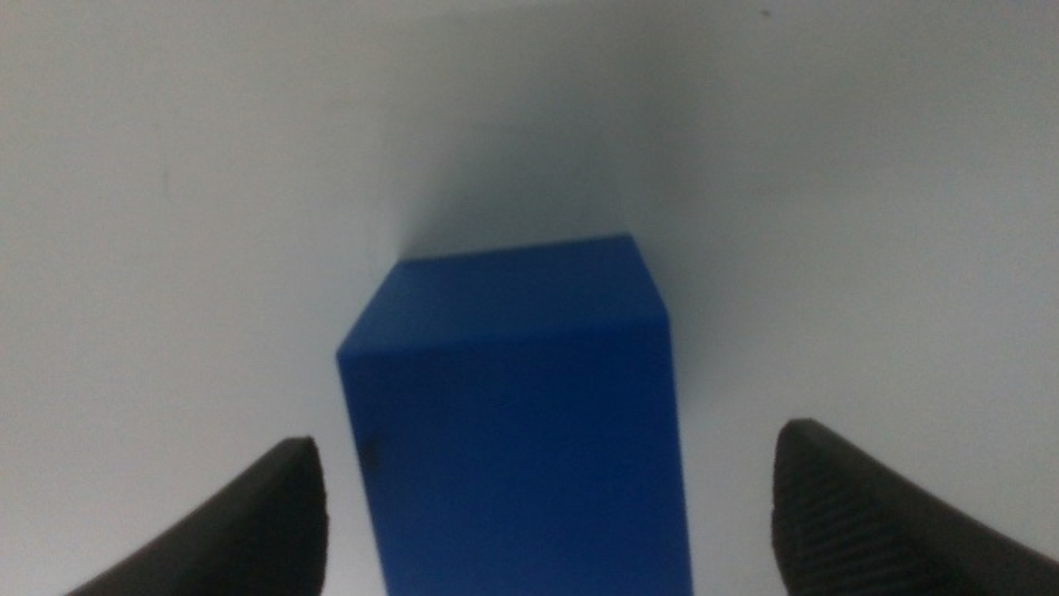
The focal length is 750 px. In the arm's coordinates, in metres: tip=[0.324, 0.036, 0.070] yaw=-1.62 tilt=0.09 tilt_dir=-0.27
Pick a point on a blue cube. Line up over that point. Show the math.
Blue cube: at (517, 413)
Spot straight below the gripper: (552, 477)
Gap right in the image ≈ -0.006 m
Gap up in the image ≈ 0.012 m
Image right, in the arm's axes = (cos(yaw), sin(yaw)) = (cos(-1.62), sin(-1.62)) = (-0.049, -0.999)
Image up, in the arm's axes = (-sin(yaw), cos(yaw)) = (0.999, -0.049)
Move = gap right * image right + gap up * image up = -0.006 * (-0.049, -0.999) + 0.012 * (0.999, -0.049) = (0.012, 0.005) m
Goal = tip + move = (0.324, 0.036) + (0.012, 0.005) = (0.336, 0.041) m
Distance to move = sqrt(0.012^2 + 0.005^2) = 0.013 m
Lined up before the move (within 0.02 m)? 0.013 < 0.02, so yes
